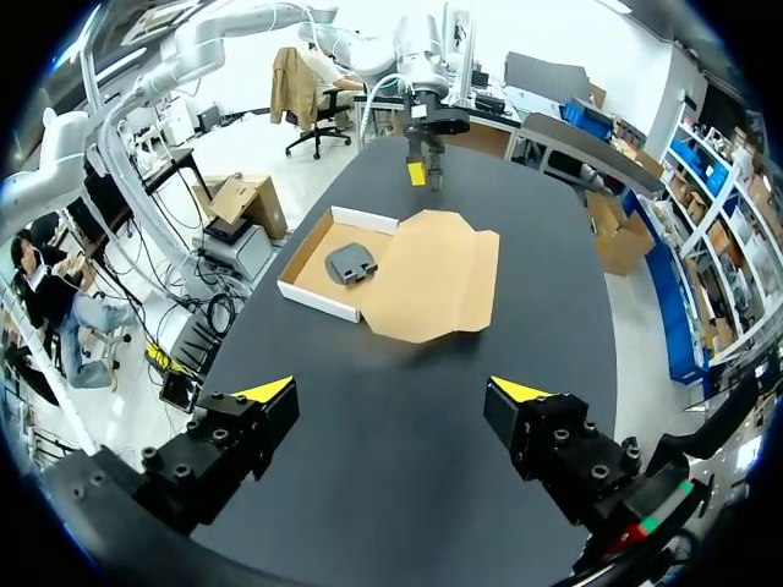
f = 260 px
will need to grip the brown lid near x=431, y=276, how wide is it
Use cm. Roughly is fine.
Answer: 17
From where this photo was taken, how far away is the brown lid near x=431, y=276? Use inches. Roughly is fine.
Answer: 15
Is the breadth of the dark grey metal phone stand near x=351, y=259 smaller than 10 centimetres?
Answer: Yep
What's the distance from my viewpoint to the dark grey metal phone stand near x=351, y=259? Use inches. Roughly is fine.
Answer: 17
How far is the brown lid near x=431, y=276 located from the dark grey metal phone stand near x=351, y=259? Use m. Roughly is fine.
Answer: 0.14
